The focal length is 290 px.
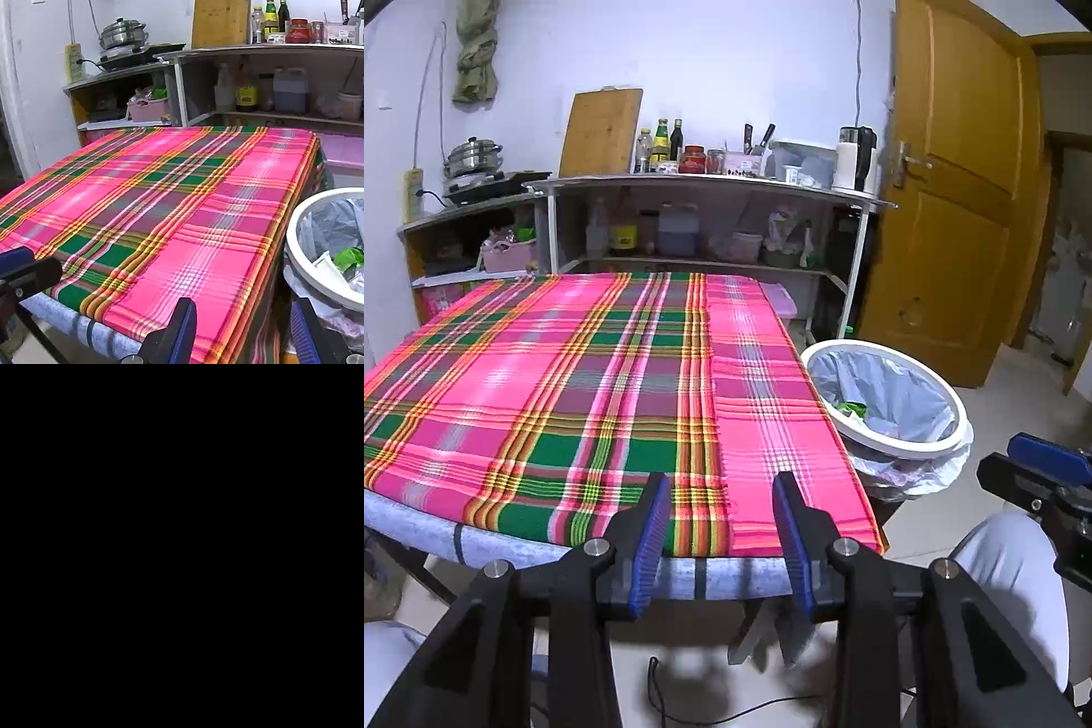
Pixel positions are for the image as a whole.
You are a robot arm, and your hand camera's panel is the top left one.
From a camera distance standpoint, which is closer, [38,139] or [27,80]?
[27,80]

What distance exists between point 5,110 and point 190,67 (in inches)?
40.24

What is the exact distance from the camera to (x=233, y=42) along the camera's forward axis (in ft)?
4.443

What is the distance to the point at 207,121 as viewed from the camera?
1.454 meters

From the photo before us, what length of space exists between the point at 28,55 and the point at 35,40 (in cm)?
9.1

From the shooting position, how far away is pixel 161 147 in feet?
2.130

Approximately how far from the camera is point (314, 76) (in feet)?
4.173

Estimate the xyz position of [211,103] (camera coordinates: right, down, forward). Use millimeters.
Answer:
(137, -403, 1459)

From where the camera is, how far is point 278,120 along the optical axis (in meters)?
1.360

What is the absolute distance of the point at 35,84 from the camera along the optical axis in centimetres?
139.4

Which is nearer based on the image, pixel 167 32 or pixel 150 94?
pixel 150 94

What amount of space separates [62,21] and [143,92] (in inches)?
28.54

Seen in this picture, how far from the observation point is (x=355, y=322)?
237 mm

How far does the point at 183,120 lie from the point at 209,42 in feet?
1.640

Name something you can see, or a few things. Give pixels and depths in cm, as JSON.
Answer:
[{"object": "pink-lidded box", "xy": [353, 154], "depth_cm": 93.4}, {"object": "green wrapper", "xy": [349, 258], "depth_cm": 35.4}, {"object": "cloth", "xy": [167, 219], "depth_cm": 36.5}]

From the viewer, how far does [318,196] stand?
400mm

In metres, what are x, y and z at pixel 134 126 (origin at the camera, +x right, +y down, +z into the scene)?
(-0.240, -0.275, 1.414)

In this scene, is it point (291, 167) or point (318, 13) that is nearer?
point (291, 167)
